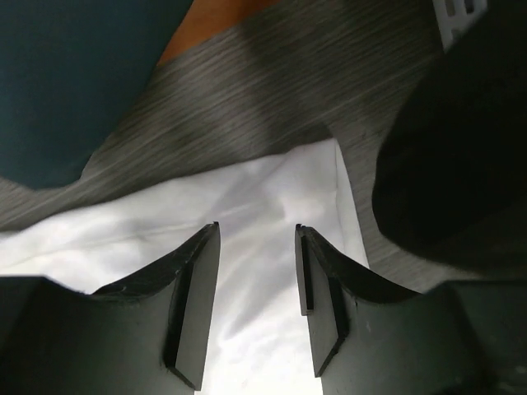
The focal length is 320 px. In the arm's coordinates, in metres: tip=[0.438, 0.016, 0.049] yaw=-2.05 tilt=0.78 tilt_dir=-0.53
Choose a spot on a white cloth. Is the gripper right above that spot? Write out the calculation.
White cloth: pixel (85, 248)
Going straight down, the gripper lands at: (257, 223)
Offset right in the image ≈ -0.094 m
Offset up in the image ≈ -0.014 m
Image right, in the arm's axes = (cos(yaw), sin(yaw)) = (cos(-2.05), sin(-2.05)) = (-0.461, -0.887)
Image up, in the arm's axes = (-sin(yaw), cos(yaw)) = (0.887, -0.461)
Move = offset right × image right + offset up × image up = -0.094 × (-0.461, -0.887) + (-0.014) × (0.887, -0.461) = (0.031, 0.090) m
New position = tip + move = (0.438, 0.016) + (0.031, 0.090) = (0.469, 0.106) m
Distance to move = √(0.031² + 0.090²) = 0.095 m
Lined up (within 0.02 m)? 0.095 ≥ 0.02, so no
